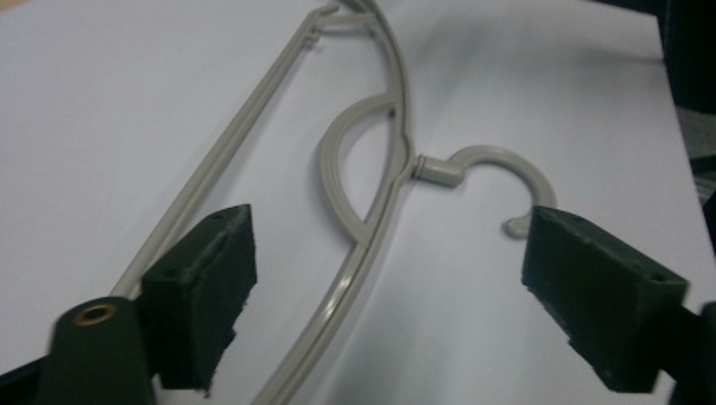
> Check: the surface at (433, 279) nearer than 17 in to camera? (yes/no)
yes
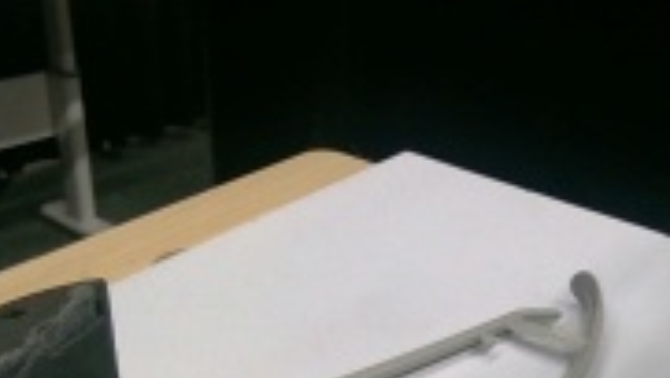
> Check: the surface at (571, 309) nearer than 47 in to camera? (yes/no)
yes
